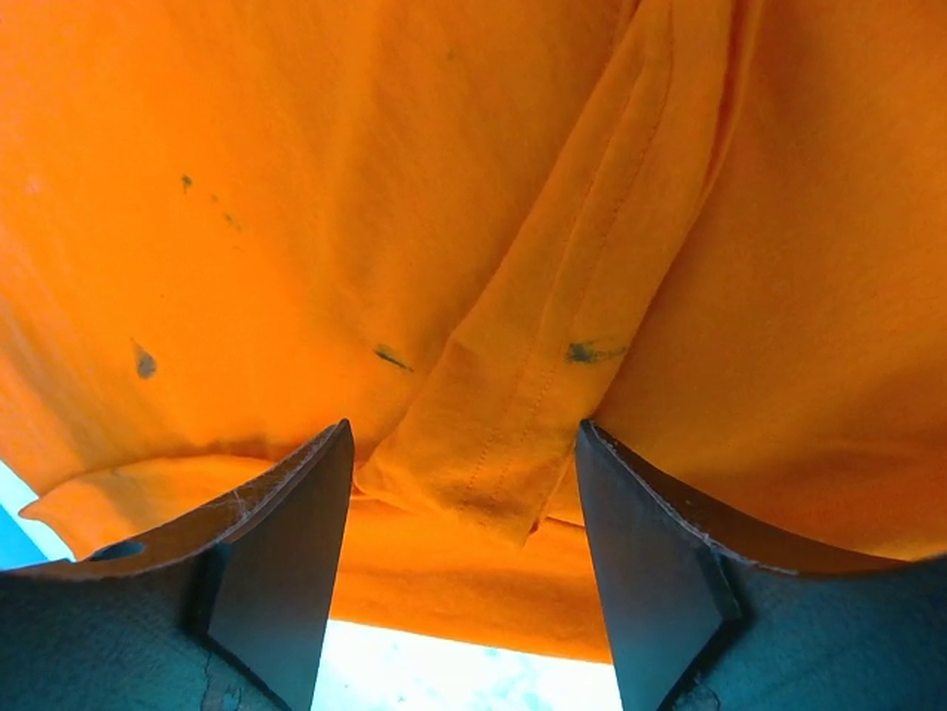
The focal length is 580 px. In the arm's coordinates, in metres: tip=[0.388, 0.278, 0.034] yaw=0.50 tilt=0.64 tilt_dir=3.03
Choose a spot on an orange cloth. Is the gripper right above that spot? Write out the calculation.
Orange cloth: pixel (462, 228)
Spot straight below the gripper: (470, 430)
Gap right in the image ≈ -0.009 m
Gap up in the image ≈ 0.049 m
Image right, in the arm's axes = (cos(yaw), sin(yaw)) = (cos(0.50), sin(0.50)) = (0.878, 0.479)
Image up, in the arm's axes = (-sin(yaw), cos(yaw)) = (-0.479, 0.878)
Move = gap right × image right + gap up × image up = -0.009 × (0.878, 0.479) + 0.049 × (-0.479, 0.878) = (-0.031, 0.039) m
Goal = tip + move = (0.388, 0.278) + (-0.031, 0.039) = (0.357, 0.317) m
Length of the move = √((-0.031)² + 0.039²) = 0.050 m
Lined up (within 0.02 m)? 0.050 ≥ 0.02, so no
